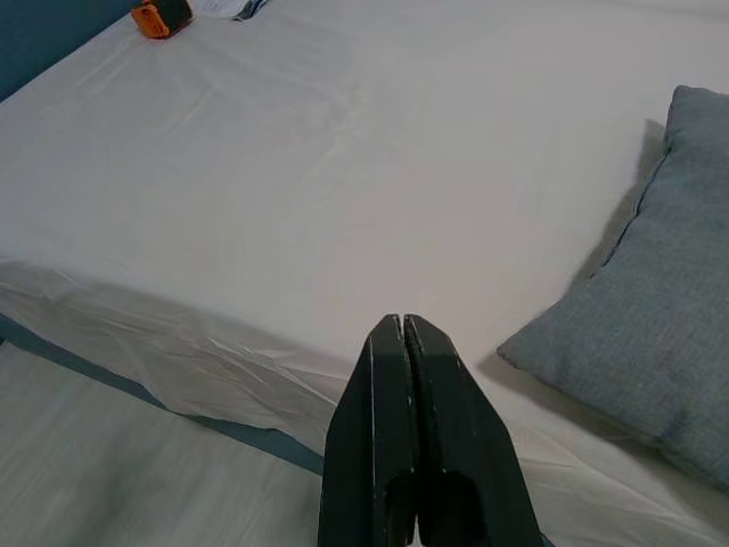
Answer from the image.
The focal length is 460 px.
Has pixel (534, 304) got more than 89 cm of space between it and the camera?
No

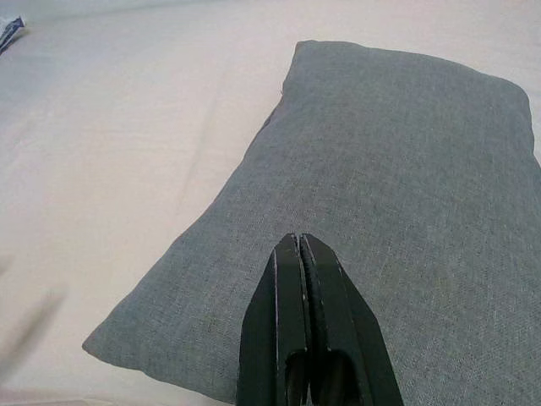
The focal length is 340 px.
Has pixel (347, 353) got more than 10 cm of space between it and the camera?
No

